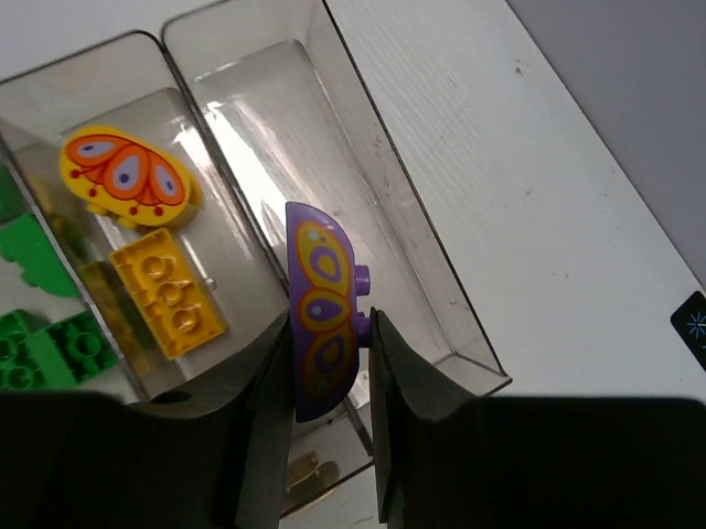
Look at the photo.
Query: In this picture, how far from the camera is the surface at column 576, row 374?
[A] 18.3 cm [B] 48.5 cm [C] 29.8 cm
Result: [C]
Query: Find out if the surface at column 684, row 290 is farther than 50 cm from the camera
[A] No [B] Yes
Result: [A]
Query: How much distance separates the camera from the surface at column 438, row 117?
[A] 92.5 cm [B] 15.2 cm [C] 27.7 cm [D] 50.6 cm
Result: [C]
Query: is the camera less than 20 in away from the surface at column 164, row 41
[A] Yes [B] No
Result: [A]
